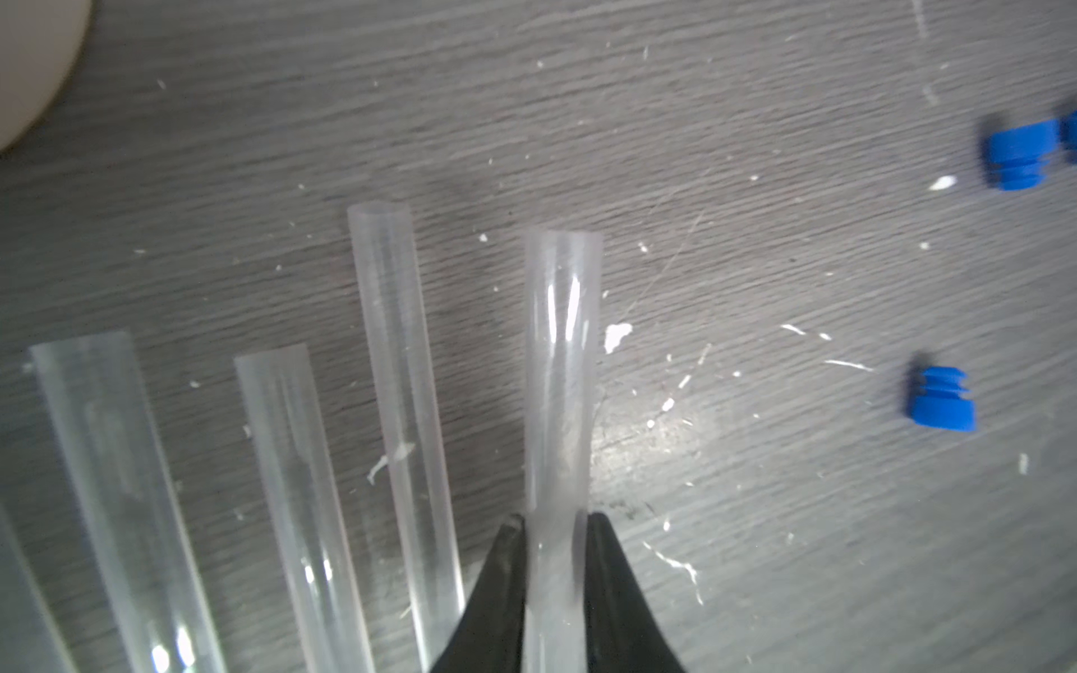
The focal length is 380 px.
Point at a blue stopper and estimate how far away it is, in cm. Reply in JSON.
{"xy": [944, 410], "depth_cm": 13.4}
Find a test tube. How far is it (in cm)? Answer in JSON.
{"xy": [274, 372], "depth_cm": 10.3}
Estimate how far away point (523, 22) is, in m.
0.11
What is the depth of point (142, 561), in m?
0.10
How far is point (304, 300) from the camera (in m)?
0.10
